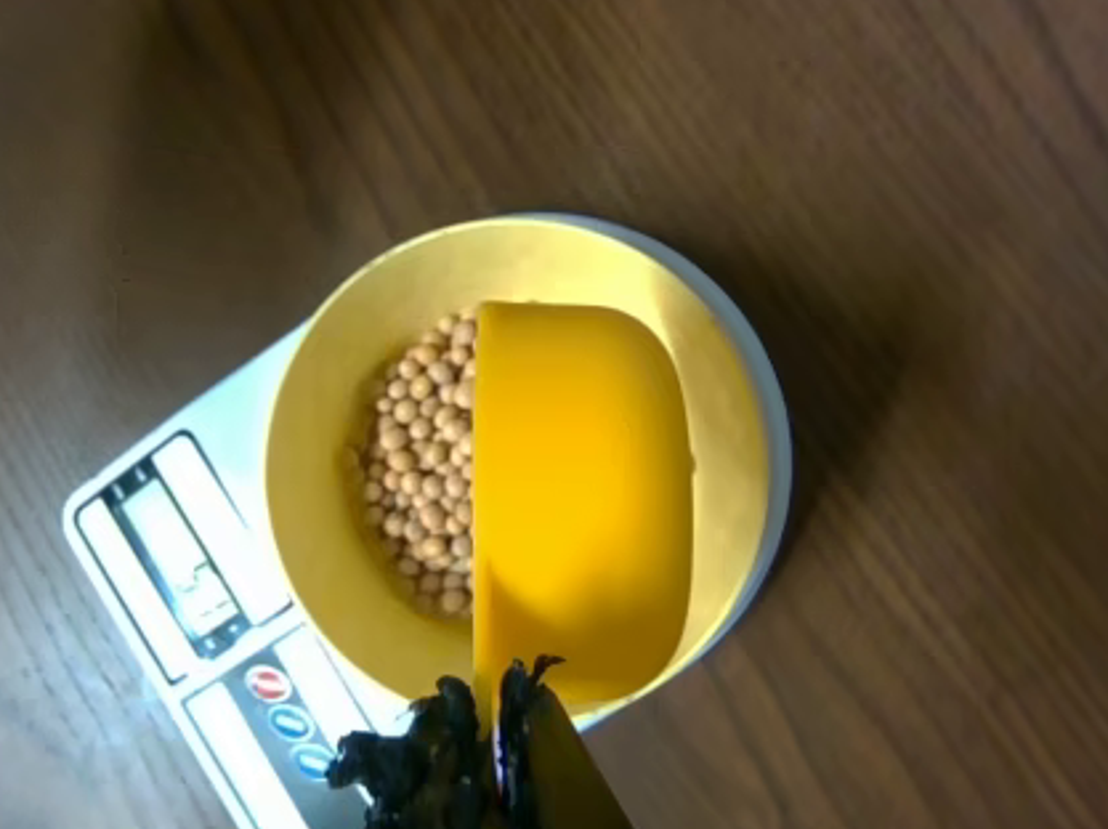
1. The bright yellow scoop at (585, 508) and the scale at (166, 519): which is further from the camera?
the scale
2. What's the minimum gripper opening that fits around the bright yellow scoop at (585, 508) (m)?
0.029 metres
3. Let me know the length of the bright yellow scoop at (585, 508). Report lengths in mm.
56 millimetres
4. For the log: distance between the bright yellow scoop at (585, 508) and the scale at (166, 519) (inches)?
8.1 inches
